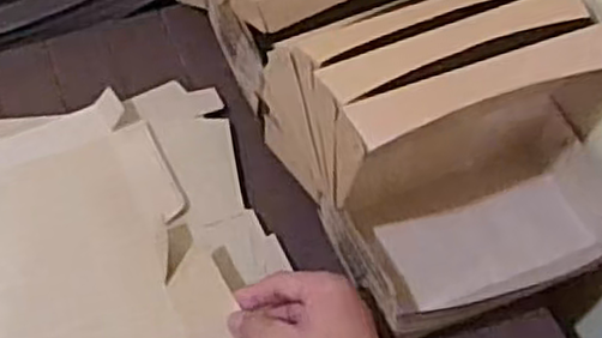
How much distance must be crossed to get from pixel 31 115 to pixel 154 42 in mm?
138

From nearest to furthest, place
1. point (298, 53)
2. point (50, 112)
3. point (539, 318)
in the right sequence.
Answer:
point (298, 53)
point (539, 318)
point (50, 112)

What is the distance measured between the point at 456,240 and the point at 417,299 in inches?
2.21

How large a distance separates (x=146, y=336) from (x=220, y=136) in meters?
0.19

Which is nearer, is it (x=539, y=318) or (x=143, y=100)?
(x=539, y=318)

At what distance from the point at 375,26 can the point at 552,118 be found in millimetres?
168

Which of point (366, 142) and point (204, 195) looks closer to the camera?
point (366, 142)

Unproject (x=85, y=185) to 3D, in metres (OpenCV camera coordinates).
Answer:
(-0.170, 0.013, 0.682)

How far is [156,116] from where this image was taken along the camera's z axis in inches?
28.64

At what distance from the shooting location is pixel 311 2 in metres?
0.67

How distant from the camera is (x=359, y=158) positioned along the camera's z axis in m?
0.52

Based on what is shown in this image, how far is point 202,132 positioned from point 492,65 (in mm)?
269

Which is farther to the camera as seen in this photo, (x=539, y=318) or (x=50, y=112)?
(x=50, y=112)

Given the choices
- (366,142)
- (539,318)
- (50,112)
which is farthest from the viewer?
(50,112)

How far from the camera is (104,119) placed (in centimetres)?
72.1

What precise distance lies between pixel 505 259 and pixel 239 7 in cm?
27.7

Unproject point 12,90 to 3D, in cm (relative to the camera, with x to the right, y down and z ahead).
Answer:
(-25.9, -7.0, 76.7)

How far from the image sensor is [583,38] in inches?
21.66

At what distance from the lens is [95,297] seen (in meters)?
0.63

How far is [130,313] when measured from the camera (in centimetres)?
61.7

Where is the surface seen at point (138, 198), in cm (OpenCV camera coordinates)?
(-12.7, 2.3, 67.5)

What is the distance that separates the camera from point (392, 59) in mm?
544

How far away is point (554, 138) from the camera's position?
65.4cm
